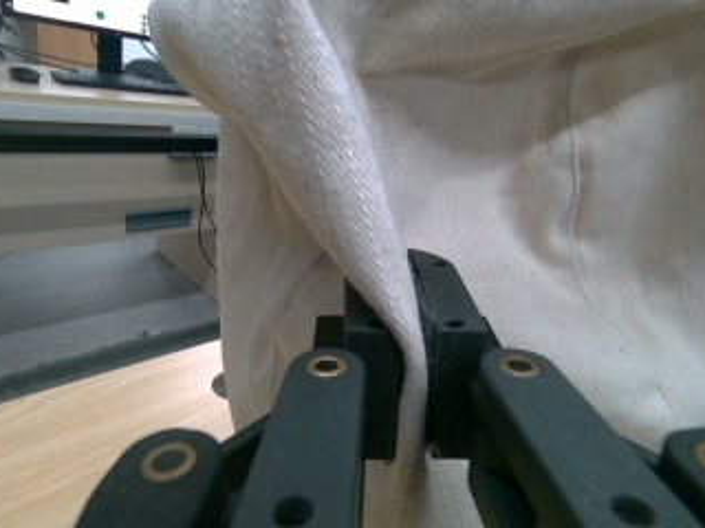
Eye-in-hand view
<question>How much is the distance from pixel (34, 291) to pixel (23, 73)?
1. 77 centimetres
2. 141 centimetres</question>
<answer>1</answer>
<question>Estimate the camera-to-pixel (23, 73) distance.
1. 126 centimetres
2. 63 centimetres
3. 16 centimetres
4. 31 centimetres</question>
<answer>1</answer>
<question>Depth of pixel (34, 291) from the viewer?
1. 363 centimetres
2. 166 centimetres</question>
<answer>2</answer>
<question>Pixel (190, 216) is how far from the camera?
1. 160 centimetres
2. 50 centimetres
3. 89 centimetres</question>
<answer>1</answer>
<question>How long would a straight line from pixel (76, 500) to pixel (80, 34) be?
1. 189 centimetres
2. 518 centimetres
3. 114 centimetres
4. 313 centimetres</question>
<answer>1</answer>
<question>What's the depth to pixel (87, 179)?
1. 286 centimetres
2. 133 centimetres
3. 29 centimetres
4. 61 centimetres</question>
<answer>2</answer>
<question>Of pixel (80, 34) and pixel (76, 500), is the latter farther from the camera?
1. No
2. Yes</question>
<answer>1</answer>
